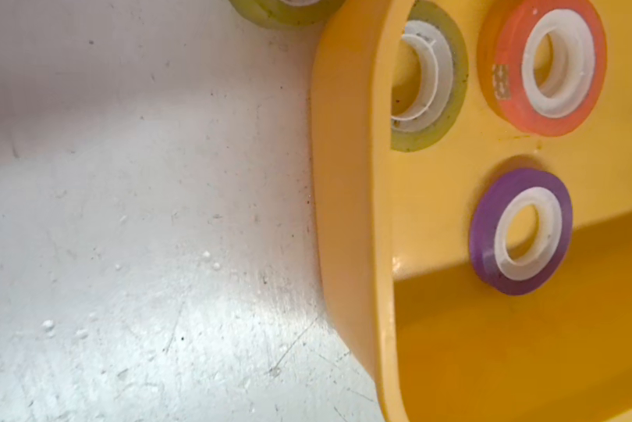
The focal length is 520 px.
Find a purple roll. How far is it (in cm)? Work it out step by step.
Pixel: (523, 187)
Endpoints: (503, 291), (539, 170)
Size in the image = √((539 − 503)² + (291 − 170)²) = 126 px
Real size ≈ 5.3 cm
Distance from the camera = focal length × real size / size in the image = 520 × 5.3 / 126 = 21.9 cm
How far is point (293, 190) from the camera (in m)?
0.19
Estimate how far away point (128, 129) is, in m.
0.16
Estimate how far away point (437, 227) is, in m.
0.22
